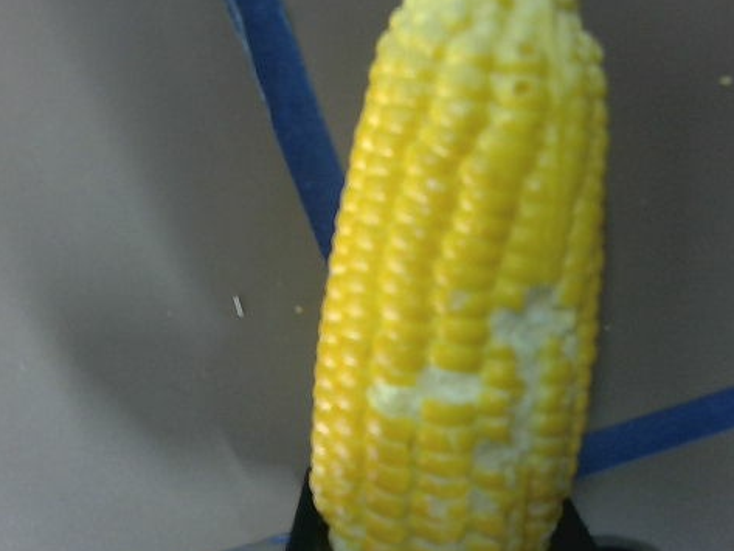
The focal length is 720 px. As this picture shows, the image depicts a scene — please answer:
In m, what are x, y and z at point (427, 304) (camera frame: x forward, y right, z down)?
(0.109, 0.009, 0.004)

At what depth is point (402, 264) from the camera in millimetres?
110

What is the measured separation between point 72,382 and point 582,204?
11.5cm

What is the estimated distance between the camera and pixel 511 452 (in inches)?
4.46

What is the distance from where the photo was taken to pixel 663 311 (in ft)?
0.515

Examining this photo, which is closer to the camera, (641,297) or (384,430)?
(384,430)

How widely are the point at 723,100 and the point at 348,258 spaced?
86 millimetres

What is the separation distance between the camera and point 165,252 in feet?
0.497

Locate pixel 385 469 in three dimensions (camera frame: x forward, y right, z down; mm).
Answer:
(116, 3, 31)

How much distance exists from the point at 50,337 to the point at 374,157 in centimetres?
8.8

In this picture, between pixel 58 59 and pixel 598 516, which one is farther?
pixel 598 516

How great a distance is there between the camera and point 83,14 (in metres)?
0.138

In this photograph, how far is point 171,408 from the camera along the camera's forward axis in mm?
161

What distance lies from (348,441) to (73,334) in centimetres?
7.2

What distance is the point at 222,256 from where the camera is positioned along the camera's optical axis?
0.152 meters

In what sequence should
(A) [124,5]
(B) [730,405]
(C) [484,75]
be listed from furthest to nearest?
(B) [730,405] > (A) [124,5] > (C) [484,75]

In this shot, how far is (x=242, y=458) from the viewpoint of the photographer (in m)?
0.165

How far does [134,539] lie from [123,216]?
0.077 m

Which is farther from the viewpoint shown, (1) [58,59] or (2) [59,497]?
(2) [59,497]

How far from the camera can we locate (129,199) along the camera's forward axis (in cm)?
14.8

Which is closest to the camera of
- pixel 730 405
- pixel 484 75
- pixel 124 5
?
pixel 484 75

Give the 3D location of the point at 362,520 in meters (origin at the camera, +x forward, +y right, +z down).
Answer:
(0.119, -0.001, 0.040)
